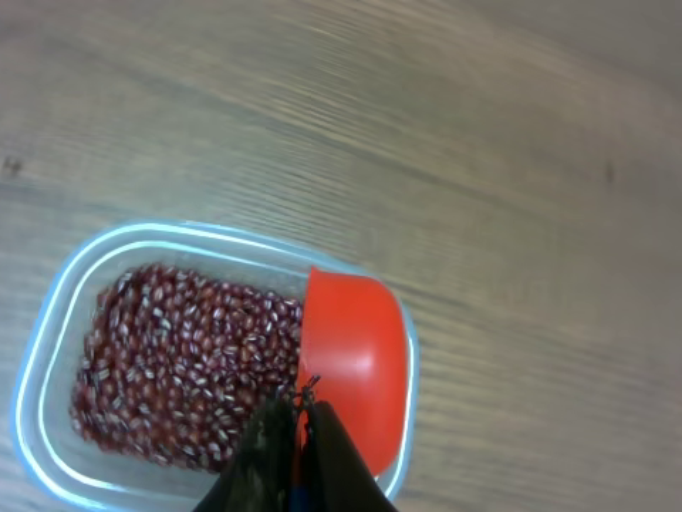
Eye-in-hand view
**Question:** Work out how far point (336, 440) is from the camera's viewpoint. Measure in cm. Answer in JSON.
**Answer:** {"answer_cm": 7.4}

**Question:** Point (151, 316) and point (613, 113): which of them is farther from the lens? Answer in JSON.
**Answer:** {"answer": "point (613, 113)"}

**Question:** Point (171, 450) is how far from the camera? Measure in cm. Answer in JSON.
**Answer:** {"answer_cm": 20.7}

